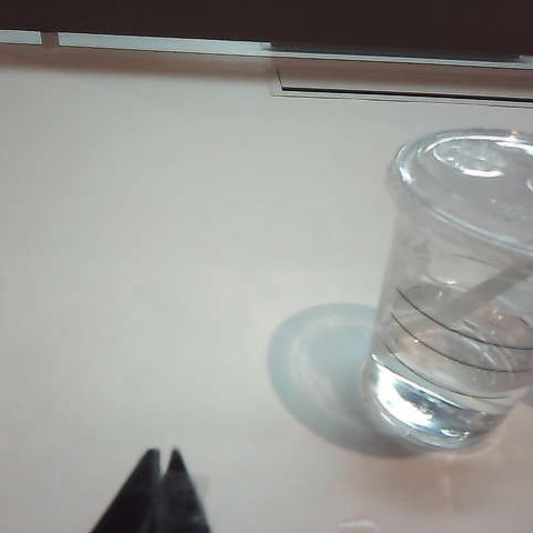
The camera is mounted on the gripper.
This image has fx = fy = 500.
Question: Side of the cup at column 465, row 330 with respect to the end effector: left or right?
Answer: right

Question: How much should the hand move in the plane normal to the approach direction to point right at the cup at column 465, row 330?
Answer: 0.101 m to the right, then 0.030 m down

